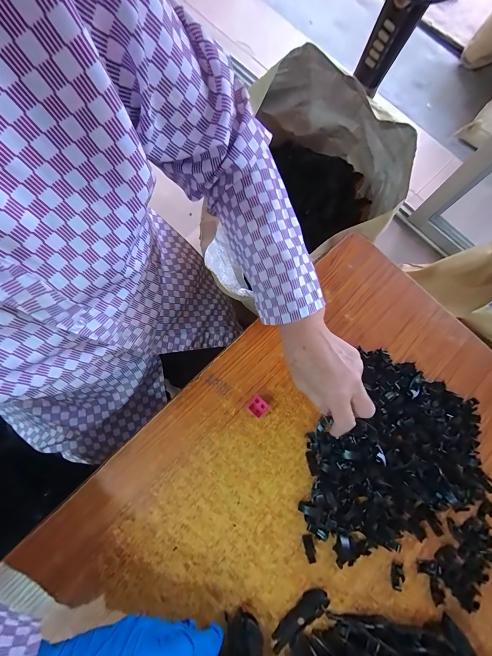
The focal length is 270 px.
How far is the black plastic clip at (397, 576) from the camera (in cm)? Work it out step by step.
Edge pixels: (397, 561), (397, 591)
Real span: about 3.5 cm
Span in the image = 591 - 561 = 30 px
Depth = focal length * real span / span in the image = 270 * 3.5 / 30 = 31.5 cm
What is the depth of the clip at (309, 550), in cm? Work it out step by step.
Edge pixels: (306, 533), (313, 563)
Real span: about 3.6 cm
Span in the image = sqrt((313 - 306)^2 + (563 - 533)^2) = 31 px
Depth = focal length * real span / span in the image = 270 * 3.6 / 31 = 31.4 cm
